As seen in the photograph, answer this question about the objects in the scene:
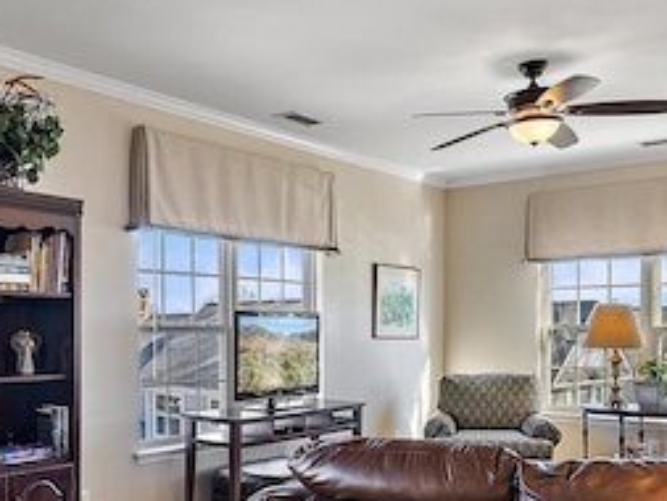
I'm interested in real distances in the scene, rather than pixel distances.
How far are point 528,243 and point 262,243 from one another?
2338mm

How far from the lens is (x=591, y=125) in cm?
531

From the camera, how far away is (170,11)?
3.47 m

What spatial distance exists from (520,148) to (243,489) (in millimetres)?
3093

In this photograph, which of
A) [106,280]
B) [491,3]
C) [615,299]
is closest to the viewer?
[491,3]

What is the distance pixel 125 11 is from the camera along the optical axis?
3.45m

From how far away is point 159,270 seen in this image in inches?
185

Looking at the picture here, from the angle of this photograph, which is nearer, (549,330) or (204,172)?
(204,172)

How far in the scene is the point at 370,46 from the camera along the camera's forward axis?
3.91m

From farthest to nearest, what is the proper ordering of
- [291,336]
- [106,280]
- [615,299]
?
[615,299]
[291,336]
[106,280]

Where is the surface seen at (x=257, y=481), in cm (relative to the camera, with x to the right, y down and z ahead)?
(-45, 134, 460)

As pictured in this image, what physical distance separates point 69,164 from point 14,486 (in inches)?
65.8

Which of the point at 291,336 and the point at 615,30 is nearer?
the point at 615,30

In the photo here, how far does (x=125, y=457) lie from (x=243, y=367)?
37.8 inches

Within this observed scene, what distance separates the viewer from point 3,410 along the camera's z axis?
12.2ft

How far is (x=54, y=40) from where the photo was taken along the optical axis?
377cm

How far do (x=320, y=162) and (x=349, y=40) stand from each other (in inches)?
80.6

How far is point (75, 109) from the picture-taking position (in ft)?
13.8

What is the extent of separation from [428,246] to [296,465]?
475 cm

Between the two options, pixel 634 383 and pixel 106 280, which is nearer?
pixel 106 280

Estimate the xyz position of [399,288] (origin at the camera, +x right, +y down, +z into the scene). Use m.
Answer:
(0.51, 0.32, 6.50)

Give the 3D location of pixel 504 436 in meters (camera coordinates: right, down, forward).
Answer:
(1.18, 1.30, 5.63)

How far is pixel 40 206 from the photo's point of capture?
138 inches
